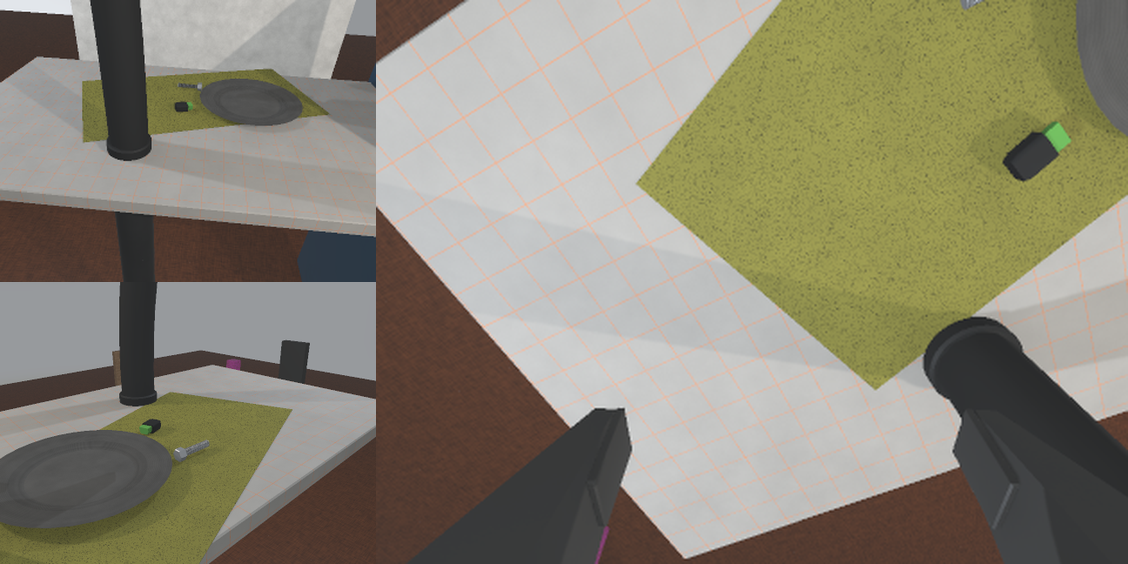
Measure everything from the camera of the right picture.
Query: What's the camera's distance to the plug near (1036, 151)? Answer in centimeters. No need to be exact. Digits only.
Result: 34
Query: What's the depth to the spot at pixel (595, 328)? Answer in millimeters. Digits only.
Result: 417
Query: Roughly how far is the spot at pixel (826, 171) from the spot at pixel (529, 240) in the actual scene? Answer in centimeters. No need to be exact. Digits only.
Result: 27
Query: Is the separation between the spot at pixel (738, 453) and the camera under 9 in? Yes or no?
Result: No
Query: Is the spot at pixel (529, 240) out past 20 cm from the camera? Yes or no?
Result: Yes
